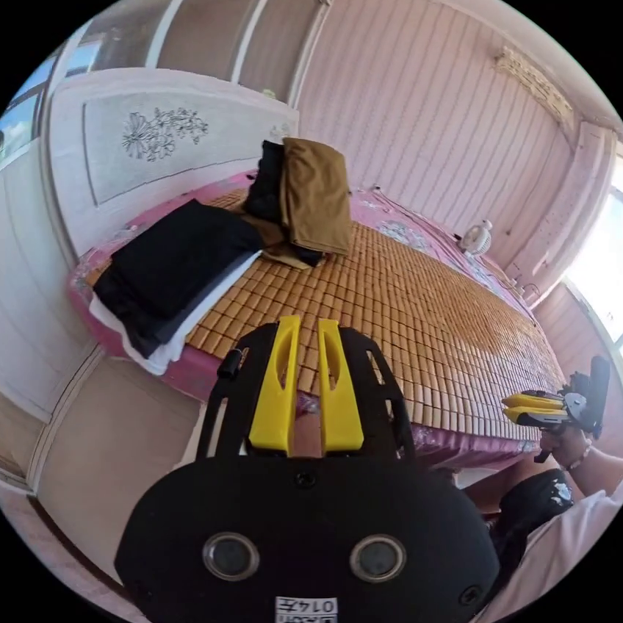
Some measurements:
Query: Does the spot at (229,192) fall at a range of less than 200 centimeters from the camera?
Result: Yes
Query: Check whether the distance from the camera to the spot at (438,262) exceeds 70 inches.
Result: No
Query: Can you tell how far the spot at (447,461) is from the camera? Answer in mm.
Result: Looks like 343 millimeters.
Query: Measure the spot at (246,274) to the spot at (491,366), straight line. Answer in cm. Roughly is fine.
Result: The distance is about 74 centimeters.
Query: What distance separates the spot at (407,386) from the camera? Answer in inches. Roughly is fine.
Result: 14 inches.
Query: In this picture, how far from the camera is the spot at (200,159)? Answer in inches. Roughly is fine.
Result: Close to 27 inches.
